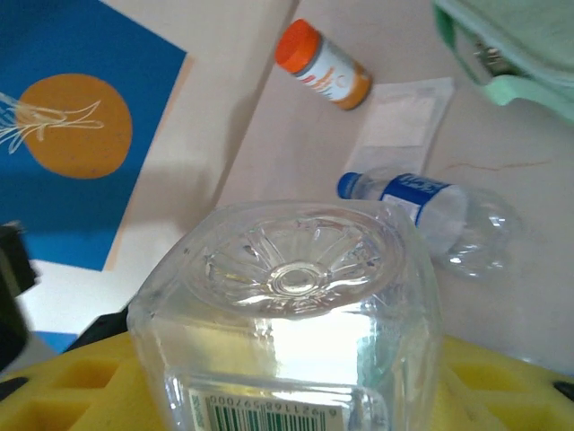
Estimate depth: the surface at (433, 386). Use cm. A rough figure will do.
7

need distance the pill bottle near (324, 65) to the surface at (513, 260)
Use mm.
255

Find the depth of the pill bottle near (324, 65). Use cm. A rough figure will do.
37

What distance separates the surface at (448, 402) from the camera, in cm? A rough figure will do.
6

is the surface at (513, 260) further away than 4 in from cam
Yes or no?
Yes.

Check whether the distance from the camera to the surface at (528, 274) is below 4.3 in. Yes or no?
No.

